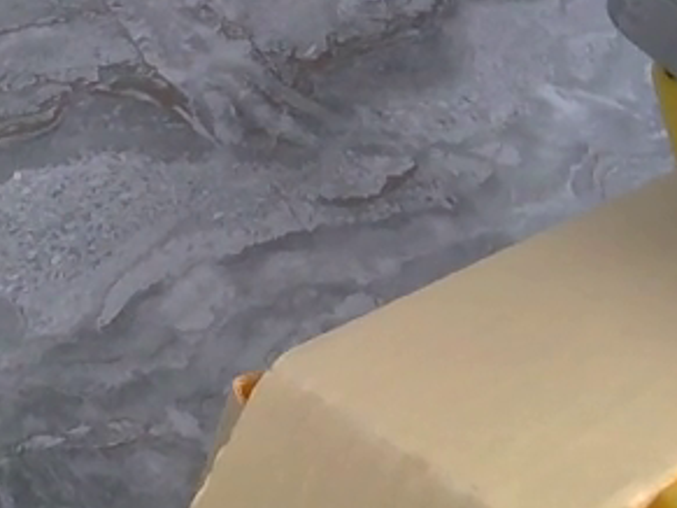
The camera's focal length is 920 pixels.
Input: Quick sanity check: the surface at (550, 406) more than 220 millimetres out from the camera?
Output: no
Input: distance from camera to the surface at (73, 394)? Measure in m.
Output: roughly 0.211 metres
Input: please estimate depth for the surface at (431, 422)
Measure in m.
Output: roughly 0.091 metres
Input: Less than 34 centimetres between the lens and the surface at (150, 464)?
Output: yes
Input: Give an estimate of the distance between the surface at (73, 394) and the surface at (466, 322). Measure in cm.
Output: roughly 13.2 centimetres
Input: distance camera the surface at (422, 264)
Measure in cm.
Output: roughly 26.9 centimetres
